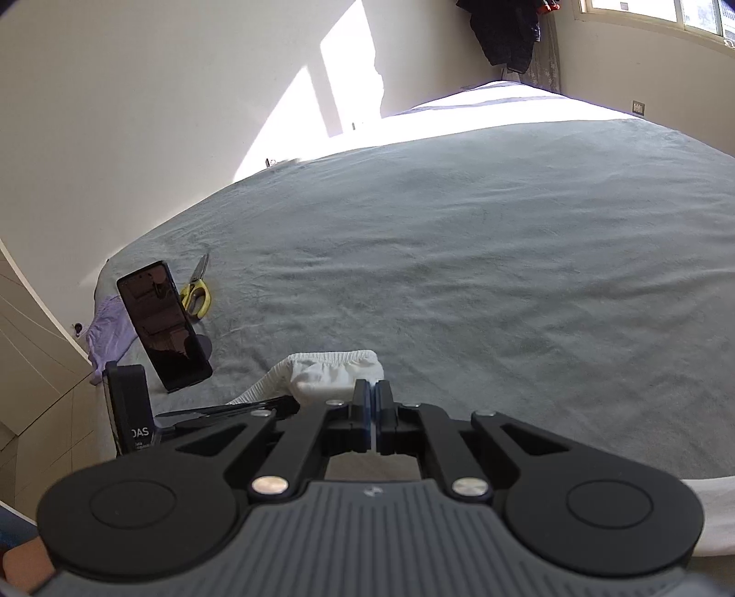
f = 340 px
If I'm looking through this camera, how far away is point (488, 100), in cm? 102.5 cm
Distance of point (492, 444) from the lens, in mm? 72 mm
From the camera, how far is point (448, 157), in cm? 71.0 cm
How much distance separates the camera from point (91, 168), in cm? 99.3 cm
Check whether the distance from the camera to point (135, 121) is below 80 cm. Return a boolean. False
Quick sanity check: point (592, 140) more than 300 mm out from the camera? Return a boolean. True
